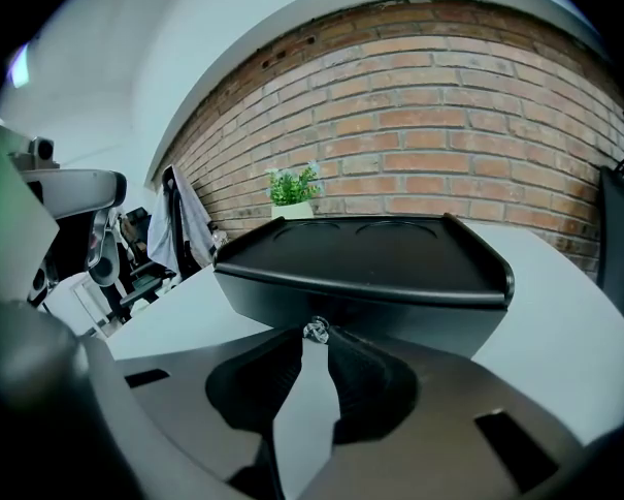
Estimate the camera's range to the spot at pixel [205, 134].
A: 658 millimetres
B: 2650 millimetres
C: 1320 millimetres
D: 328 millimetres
A
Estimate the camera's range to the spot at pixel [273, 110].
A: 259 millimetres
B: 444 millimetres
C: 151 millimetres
B
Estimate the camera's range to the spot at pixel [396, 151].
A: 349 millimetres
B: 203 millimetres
A
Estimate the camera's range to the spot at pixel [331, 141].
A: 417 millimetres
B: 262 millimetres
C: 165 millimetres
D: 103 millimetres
A
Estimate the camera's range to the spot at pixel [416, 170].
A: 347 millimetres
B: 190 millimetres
A
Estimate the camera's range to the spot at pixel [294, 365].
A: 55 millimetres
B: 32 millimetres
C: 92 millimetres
C
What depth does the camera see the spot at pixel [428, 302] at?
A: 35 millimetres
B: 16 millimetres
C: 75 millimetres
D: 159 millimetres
C
